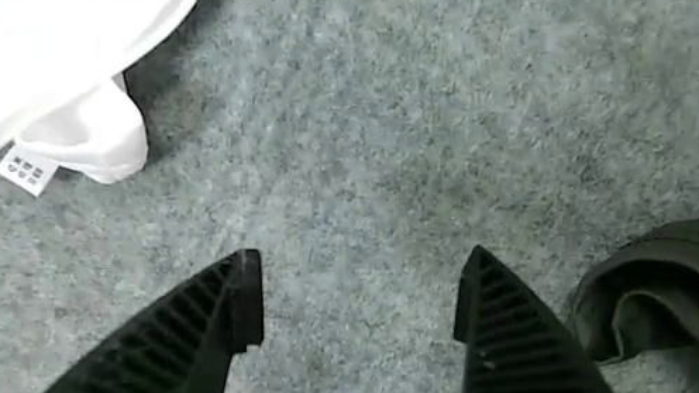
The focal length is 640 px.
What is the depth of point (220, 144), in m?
0.185
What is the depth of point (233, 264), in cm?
12.7
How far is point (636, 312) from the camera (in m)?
0.171
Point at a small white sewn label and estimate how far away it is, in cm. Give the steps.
Position in the image: (28, 171)
Opposite edges: (5, 155), (48, 181)
Span in pixels = sqrt((48 - 5)^2 + (181 - 155)^2) = 50 px
Actual span: about 1.4 cm
Distance from the camera = focal length * actual span / span in pixels = 640 * 1.4 / 50 = 17.9 cm
